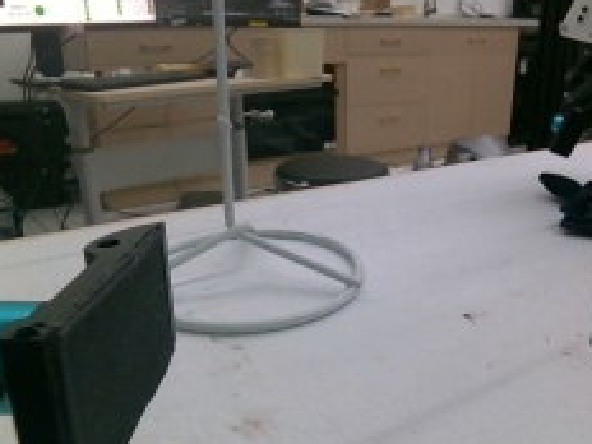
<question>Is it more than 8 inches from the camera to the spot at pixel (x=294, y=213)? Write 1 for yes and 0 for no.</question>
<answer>1</answer>
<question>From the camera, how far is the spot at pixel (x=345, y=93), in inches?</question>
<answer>Looks like 116.9 inches.</answer>
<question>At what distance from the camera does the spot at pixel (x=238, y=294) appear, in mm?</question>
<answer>Approximately 300 millimeters.</answer>
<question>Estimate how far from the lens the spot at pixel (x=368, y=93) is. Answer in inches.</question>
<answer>Its depth is about 119.6 inches.</answer>
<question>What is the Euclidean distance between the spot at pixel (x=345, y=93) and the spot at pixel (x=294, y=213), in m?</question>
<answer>2.642 meters</answer>
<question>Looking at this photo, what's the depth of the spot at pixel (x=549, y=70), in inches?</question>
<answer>About 55.8 inches from the camera.</answer>
